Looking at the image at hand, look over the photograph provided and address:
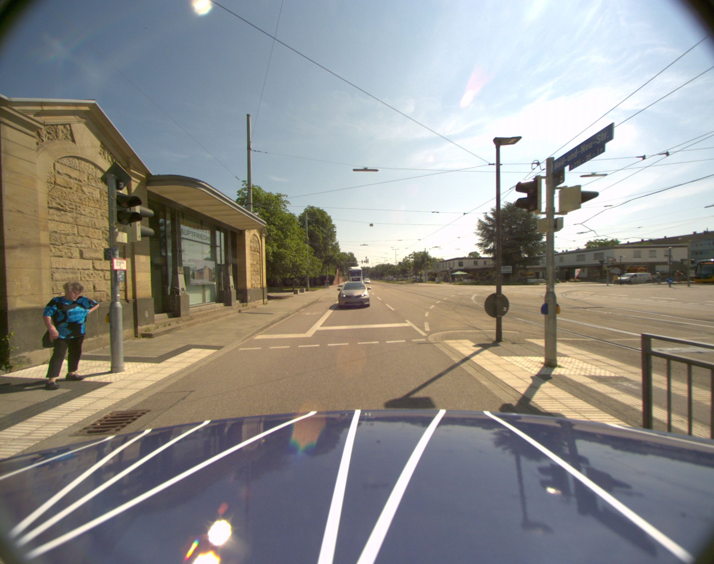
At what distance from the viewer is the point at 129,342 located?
612 cm

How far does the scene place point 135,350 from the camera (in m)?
5.90

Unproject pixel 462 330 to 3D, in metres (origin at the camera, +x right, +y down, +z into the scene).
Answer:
(3.33, 1.44, 7.97)

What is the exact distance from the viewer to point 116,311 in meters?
5.96

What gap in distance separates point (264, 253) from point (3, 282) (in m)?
11.7

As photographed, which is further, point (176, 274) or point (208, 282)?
point (208, 282)

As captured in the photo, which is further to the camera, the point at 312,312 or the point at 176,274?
the point at 312,312

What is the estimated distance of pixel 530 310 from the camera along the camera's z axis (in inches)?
478

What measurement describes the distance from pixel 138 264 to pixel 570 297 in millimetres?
24958

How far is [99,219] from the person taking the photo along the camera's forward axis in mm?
3697

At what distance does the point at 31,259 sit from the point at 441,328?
31.7 ft

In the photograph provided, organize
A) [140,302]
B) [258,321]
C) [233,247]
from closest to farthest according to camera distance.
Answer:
[140,302], [258,321], [233,247]

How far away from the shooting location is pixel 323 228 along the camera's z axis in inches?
1876

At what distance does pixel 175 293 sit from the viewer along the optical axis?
904 cm

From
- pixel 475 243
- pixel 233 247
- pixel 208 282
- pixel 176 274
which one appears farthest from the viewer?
pixel 475 243

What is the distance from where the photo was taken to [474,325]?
8710 mm

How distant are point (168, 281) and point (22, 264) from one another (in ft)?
11.6

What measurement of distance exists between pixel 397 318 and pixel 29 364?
915 centimetres

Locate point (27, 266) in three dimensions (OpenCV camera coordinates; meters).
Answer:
(-5.89, -0.33, 4.47)

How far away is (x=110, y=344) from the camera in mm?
5850

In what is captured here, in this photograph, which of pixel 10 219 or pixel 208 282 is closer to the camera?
pixel 10 219

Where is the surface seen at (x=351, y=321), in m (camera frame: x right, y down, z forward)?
(-0.28, 1.46, 9.94)

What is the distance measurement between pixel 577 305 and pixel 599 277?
56653 millimetres
